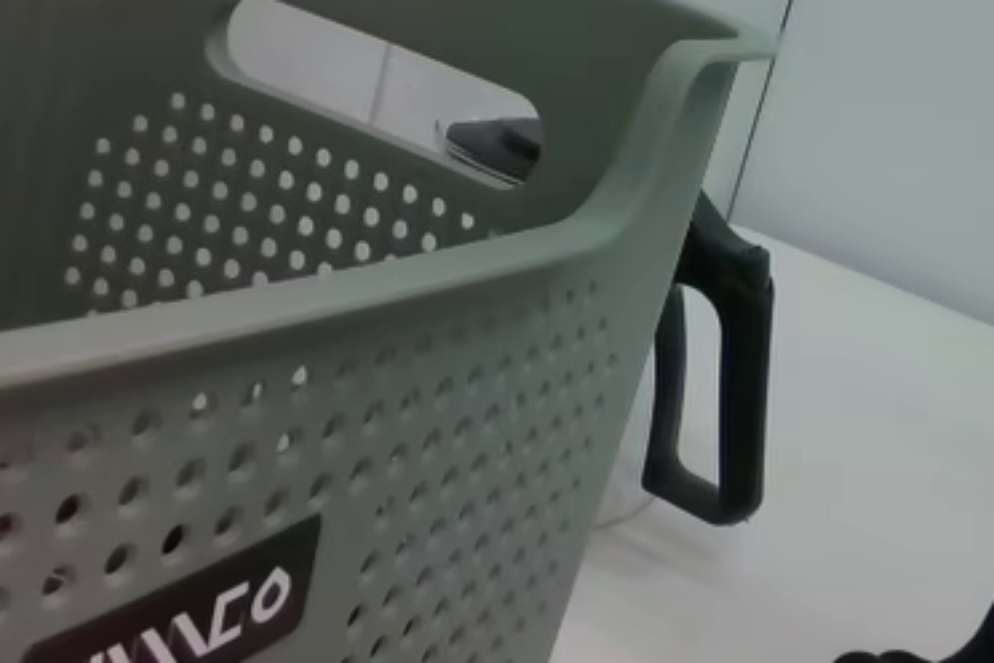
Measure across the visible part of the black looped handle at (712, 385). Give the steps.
Actual span ≈ 9.6 cm
Endpoints: (699, 518), (728, 225)
Apparent span = sqrt((728 - 699)^2 + (518 - 225)^2) = 294 px
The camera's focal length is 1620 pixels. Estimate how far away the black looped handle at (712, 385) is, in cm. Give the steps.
Distance = focal length * actual span / apparent span = 1620 * 9.6 / 294 = 52.9 cm
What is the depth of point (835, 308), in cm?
87.0
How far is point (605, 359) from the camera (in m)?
0.35
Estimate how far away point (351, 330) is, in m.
0.25
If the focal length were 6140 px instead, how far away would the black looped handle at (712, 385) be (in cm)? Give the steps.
Distance = focal length * actual span / apparent span = 6140 * 9.6 / 294 = 200.5 cm
